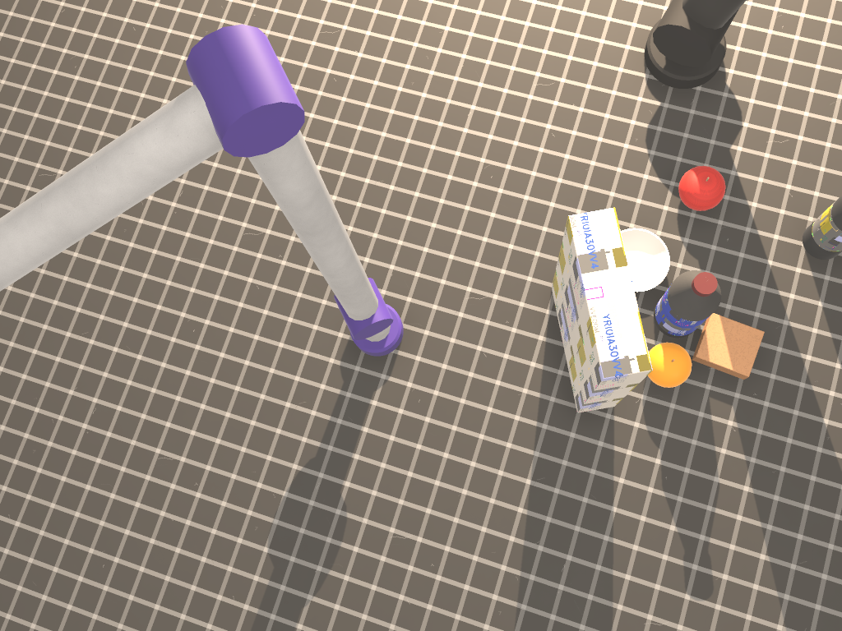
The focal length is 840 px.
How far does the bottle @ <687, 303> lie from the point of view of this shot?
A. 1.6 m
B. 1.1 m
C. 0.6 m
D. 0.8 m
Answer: B
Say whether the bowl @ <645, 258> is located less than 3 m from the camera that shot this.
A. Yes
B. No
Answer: A
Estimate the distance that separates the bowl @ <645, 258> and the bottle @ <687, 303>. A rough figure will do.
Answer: 0.2 m
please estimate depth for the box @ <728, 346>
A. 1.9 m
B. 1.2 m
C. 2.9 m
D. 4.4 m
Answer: B
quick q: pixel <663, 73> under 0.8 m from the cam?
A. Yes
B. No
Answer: B
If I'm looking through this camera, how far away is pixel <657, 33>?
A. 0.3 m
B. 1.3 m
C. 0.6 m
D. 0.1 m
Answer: B
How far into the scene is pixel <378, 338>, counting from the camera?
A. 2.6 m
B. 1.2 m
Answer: B
